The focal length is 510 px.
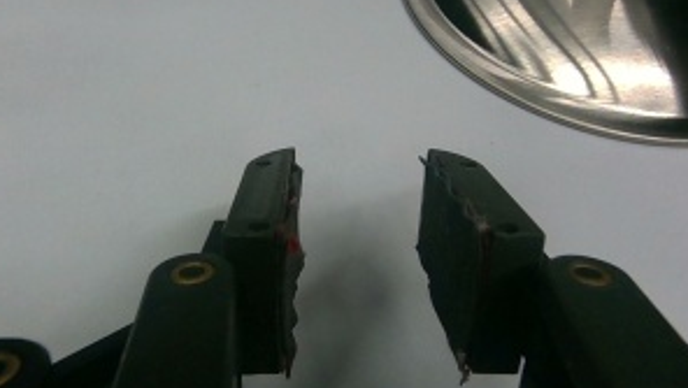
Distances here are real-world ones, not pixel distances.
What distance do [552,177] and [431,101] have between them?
0.04 meters

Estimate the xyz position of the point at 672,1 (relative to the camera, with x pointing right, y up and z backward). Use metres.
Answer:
(0.115, 0.068, -0.180)

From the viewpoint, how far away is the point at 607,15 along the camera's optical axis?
6.89 inches

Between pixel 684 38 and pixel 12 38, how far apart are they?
22.1cm

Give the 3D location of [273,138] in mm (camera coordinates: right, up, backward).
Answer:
(-20, 16, -141)

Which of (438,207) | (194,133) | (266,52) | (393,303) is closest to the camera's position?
(438,207)

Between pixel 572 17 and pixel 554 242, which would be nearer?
pixel 554 242

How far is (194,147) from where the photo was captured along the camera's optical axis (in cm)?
13.7

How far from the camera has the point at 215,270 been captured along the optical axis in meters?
0.06

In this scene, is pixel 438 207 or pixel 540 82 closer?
pixel 438 207

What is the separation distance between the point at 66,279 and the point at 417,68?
0.12 m

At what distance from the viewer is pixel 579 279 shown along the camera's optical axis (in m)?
0.07

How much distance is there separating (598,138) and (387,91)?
0.205ft

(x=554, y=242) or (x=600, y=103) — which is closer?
(x=554, y=242)

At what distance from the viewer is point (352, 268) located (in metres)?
0.12

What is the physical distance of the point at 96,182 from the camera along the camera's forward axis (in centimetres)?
12.8

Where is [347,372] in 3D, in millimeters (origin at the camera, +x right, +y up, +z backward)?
(1, -37, -107)

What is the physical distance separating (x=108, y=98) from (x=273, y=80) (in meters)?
0.05

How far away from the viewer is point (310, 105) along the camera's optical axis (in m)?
0.15

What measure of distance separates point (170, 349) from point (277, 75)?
0.12 meters

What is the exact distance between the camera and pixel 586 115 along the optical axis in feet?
0.50

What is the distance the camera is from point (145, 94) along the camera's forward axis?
0.15m

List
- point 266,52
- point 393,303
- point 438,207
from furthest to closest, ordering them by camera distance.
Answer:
point 266,52 > point 393,303 > point 438,207
